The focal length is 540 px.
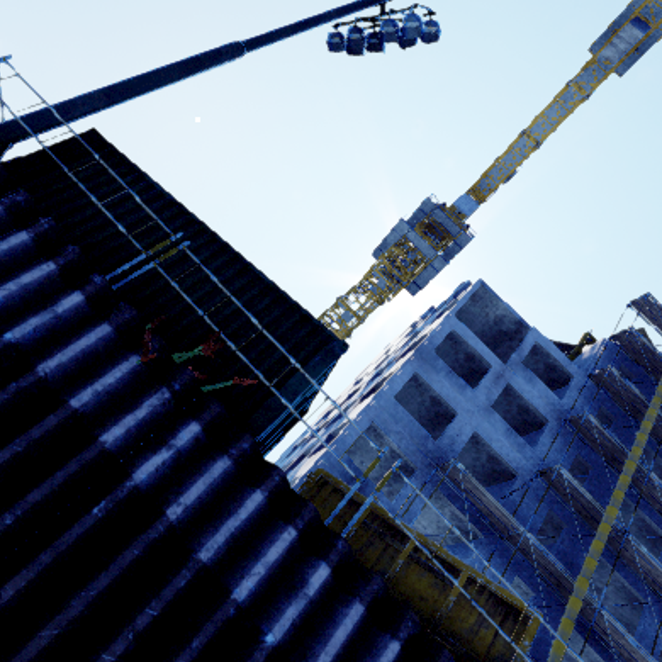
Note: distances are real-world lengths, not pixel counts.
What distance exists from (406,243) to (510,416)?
2081cm

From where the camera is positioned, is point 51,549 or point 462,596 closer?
point 51,549

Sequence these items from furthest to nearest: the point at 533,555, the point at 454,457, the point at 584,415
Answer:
the point at 584,415 → the point at 454,457 → the point at 533,555

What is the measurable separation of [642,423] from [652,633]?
9510 millimetres

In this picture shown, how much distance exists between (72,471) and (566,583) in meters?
24.9

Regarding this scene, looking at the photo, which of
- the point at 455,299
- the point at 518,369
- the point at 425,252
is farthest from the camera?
the point at 425,252

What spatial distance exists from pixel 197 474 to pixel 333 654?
2.17m

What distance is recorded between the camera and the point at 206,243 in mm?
8707

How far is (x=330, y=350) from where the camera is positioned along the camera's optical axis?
325 inches

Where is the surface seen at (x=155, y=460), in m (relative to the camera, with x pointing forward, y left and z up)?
(5.51, 1.83, -1.33)

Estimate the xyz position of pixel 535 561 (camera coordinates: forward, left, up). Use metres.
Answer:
(25.16, -8.69, -9.89)

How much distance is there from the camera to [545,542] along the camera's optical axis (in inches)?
1194

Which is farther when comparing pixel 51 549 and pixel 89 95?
pixel 89 95

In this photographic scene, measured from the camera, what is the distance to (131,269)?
7.96 m

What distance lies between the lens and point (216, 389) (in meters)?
7.34

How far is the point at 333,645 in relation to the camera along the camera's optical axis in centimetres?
550

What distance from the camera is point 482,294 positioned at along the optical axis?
33.7 metres

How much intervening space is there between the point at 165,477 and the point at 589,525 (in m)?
27.4

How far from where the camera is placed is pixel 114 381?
5.69m

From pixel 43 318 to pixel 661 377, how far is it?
3388 cm

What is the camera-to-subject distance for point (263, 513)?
5876 millimetres

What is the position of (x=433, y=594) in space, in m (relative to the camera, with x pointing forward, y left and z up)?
(7.80, -1.35, -3.58)
